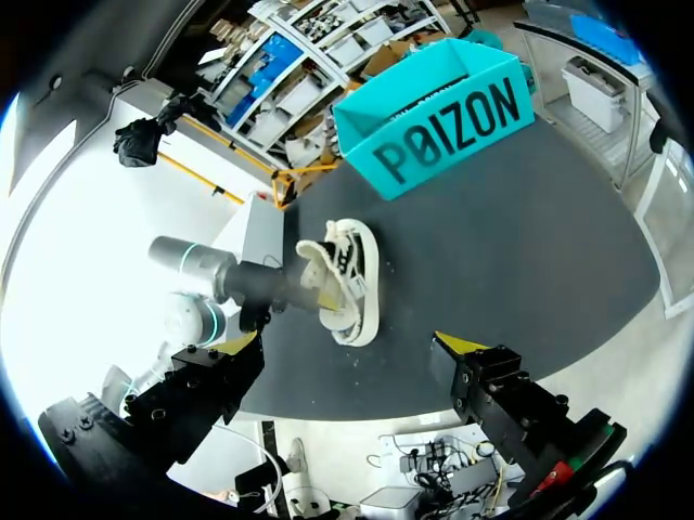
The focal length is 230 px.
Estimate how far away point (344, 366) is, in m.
0.397
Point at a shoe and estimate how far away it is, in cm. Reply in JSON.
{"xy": [341, 270], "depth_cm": 37.8}
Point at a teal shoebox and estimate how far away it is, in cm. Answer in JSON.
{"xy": [453, 98], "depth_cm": 28.2}
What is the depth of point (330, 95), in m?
2.040
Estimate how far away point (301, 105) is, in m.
1.831
